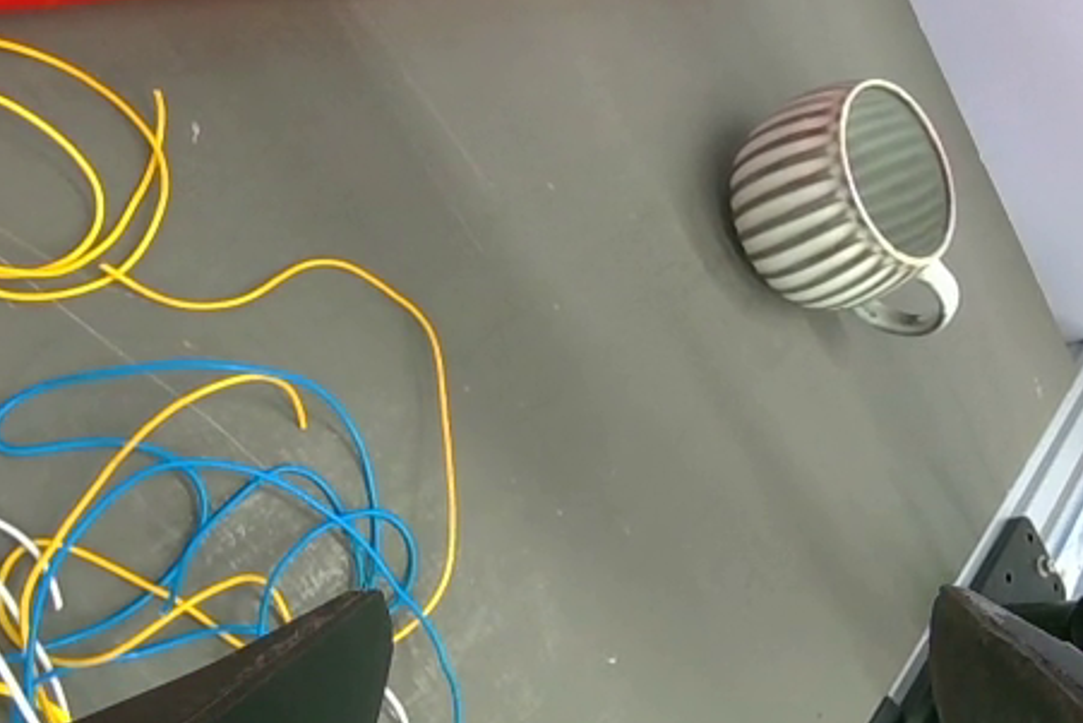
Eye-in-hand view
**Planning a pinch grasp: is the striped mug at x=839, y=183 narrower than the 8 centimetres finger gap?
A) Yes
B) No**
B)

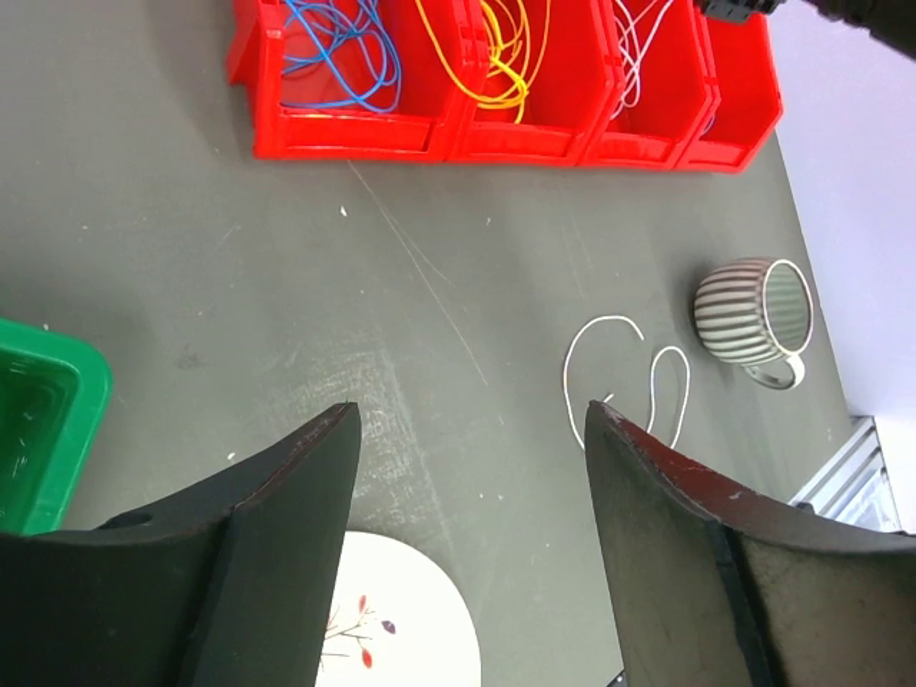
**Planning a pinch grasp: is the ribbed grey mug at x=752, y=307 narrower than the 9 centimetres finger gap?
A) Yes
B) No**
B)

